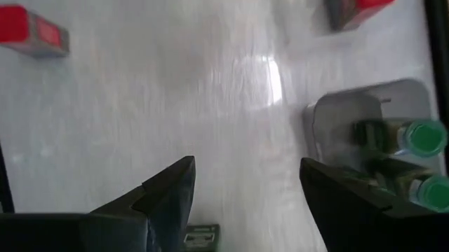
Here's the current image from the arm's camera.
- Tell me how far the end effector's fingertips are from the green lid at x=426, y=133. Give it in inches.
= 9.8
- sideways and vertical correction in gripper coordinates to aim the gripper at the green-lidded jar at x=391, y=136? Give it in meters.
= 0.193 to the right / 0.053 down
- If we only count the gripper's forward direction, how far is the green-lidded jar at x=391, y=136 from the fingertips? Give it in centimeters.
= 16.0
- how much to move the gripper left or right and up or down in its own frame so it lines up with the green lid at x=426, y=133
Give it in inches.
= 8.2 to the right / 1.5 down
